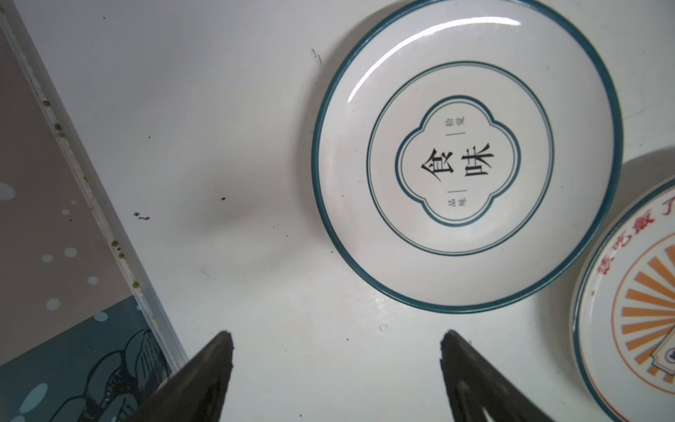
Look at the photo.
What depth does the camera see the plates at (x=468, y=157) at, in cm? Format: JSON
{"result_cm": 16}
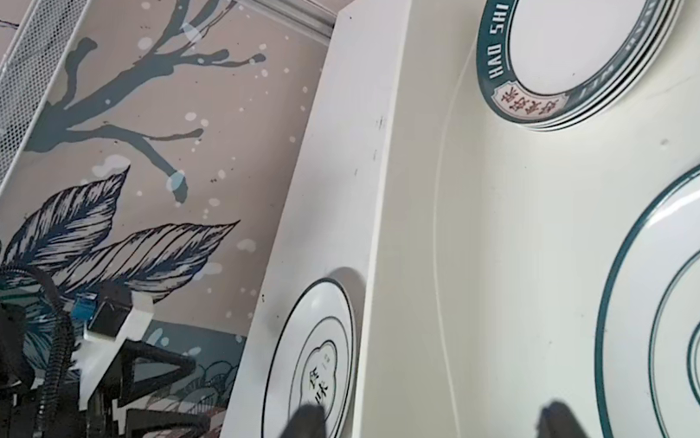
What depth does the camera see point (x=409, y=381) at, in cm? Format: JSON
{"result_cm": 38}
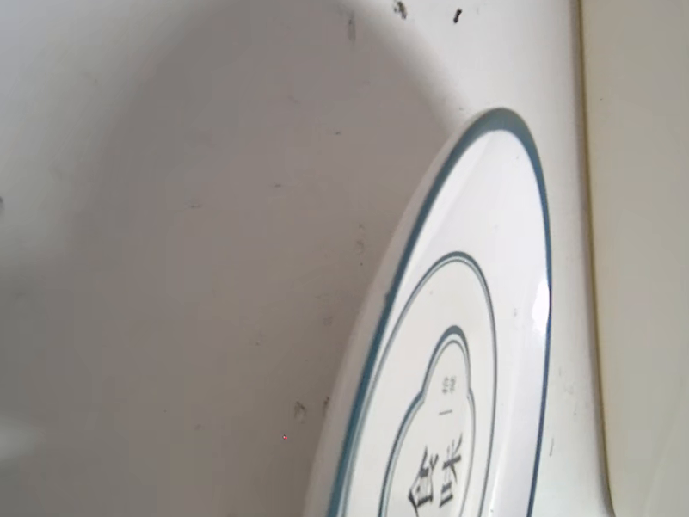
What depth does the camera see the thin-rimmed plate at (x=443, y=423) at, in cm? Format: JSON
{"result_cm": 16}
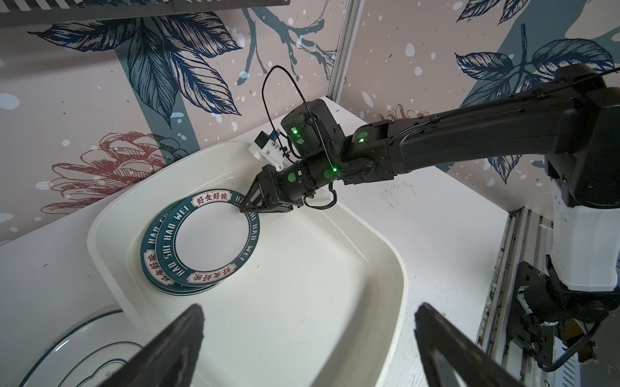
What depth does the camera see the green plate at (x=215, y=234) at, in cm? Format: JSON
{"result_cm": 43}
